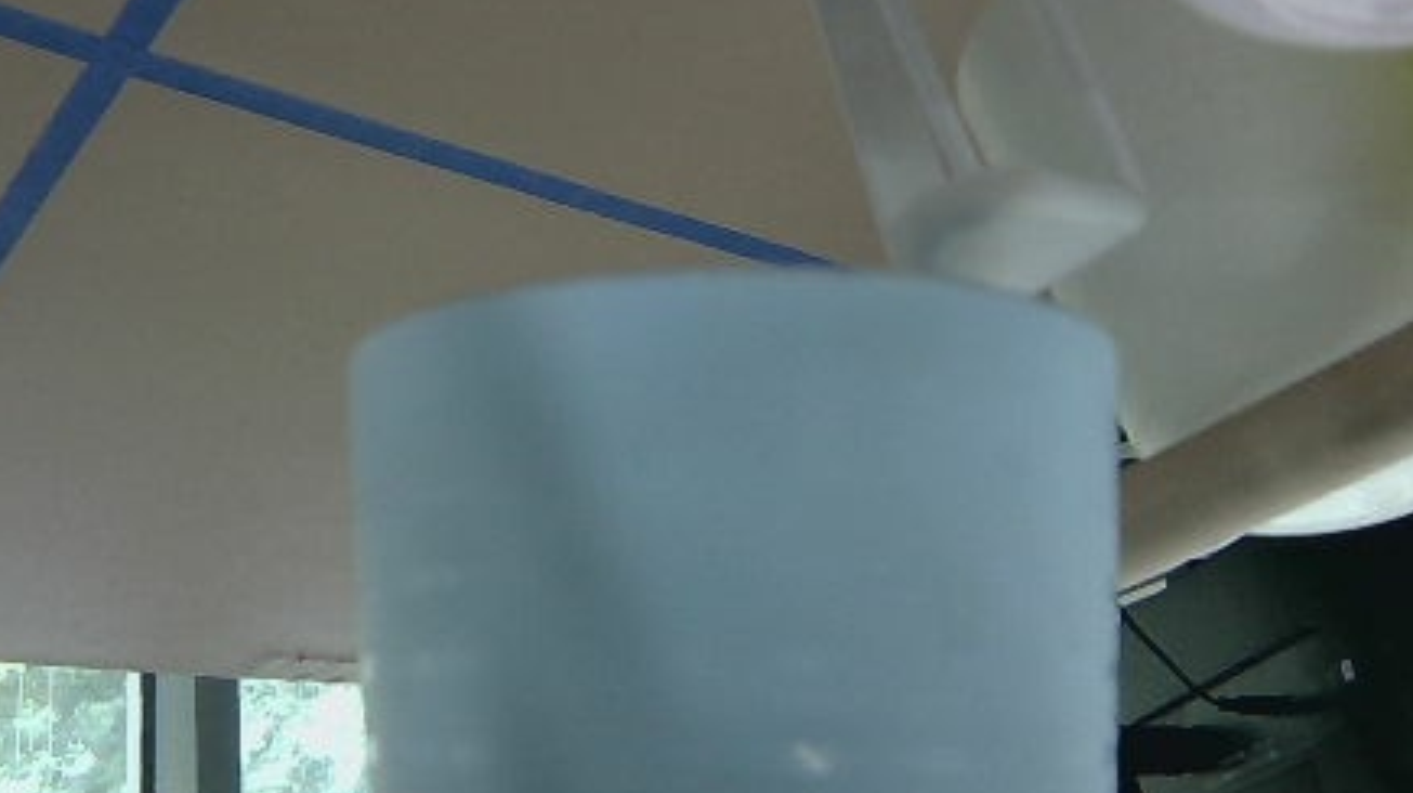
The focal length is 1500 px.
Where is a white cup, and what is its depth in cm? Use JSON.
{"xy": [742, 554], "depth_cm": 9.0}
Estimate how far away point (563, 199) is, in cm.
41.2
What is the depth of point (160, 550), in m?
0.571
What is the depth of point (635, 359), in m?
0.093
